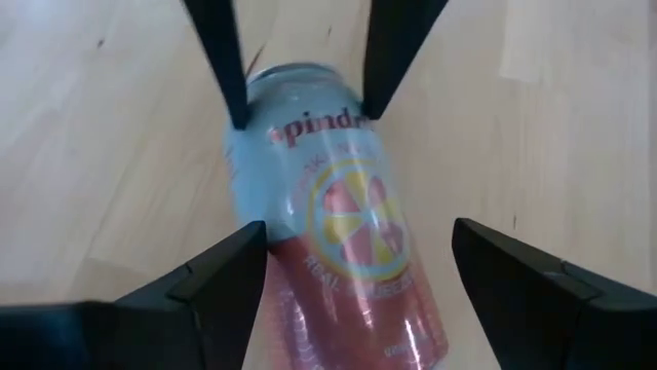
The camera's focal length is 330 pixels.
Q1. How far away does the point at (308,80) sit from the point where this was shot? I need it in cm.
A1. The depth is 12.4 centimeters.

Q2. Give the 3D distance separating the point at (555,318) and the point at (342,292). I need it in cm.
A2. It's about 5.6 centimeters.

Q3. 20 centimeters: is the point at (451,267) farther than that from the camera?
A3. no

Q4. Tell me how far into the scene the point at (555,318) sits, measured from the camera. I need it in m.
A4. Maybe 0.065 meters.

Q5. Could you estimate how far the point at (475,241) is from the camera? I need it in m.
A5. 0.092 meters.

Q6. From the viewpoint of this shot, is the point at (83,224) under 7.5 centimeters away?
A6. no

